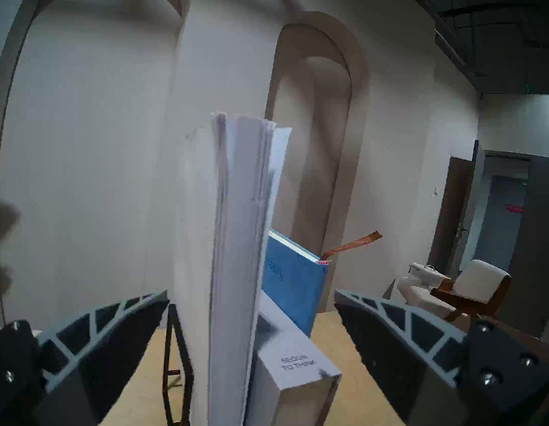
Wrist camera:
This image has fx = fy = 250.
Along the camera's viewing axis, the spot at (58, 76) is 94.4 cm out.
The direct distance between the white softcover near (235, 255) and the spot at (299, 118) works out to 171.1 cm.
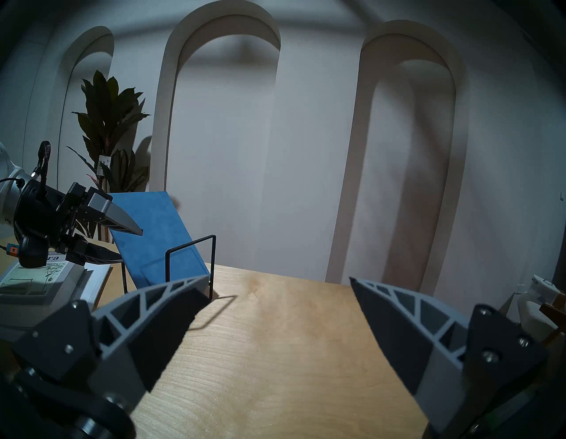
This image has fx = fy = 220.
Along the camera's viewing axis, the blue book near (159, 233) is 37.6 cm out.
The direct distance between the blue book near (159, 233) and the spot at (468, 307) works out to 201.3 cm.
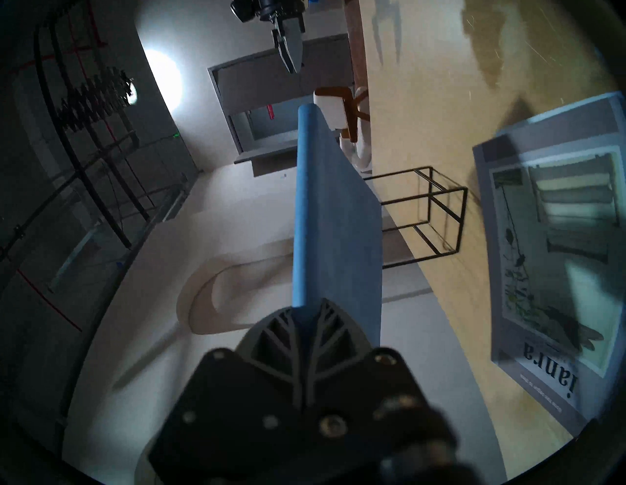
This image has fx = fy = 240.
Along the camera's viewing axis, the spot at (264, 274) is 207.5 cm out.
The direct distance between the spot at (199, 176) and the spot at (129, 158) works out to 160.6 cm.
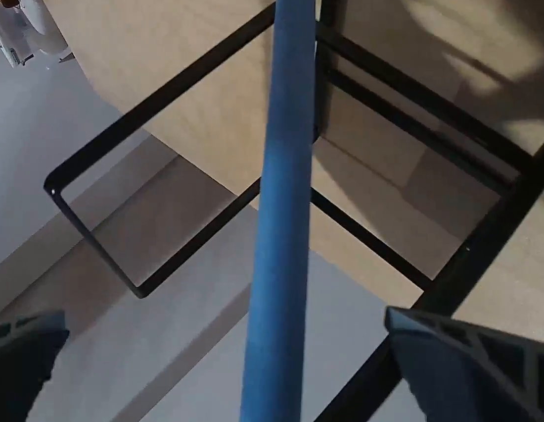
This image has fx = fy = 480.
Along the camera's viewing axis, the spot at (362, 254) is 36.3 cm out.
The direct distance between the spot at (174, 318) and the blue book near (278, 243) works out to 150.1 cm.
